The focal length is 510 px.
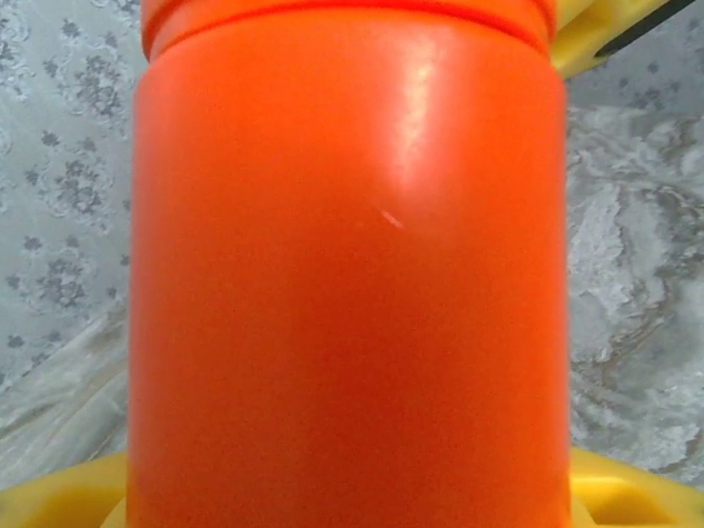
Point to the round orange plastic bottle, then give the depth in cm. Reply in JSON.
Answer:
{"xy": [346, 320], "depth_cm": 4.7}

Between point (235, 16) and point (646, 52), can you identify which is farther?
point (646, 52)

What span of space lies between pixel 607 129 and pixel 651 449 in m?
0.352

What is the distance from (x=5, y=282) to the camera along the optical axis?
402 millimetres

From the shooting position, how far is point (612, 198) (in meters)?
0.433

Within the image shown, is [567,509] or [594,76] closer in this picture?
[567,509]

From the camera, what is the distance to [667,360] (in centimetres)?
30.7

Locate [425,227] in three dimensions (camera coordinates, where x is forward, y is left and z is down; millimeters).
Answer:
(48, -7, -3)

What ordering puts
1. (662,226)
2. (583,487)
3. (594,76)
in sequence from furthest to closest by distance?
(594,76), (662,226), (583,487)

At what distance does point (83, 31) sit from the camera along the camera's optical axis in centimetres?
40.1

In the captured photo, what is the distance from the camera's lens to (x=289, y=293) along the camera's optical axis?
47 millimetres

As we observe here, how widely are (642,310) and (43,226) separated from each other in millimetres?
461

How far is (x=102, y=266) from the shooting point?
0.463m

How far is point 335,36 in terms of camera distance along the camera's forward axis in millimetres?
47

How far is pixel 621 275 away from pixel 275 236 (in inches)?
14.80

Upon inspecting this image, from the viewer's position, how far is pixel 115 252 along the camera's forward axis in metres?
0.470

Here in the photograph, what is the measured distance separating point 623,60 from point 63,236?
2.011 ft

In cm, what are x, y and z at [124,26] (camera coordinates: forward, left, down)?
(42.4, 19.3, -20.2)
